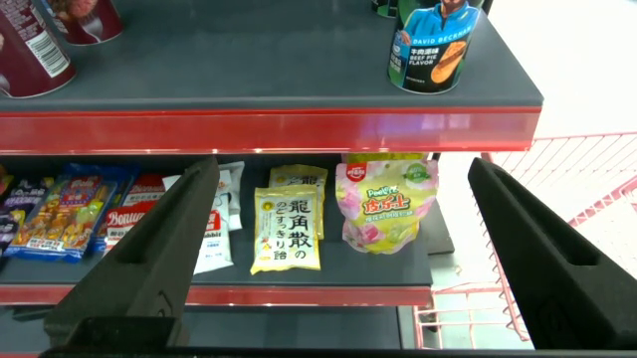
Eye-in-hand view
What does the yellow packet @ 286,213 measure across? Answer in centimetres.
13.3 cm.

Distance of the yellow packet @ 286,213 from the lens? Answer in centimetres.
72.6 cm.

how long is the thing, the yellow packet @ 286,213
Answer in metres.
0.189 m.

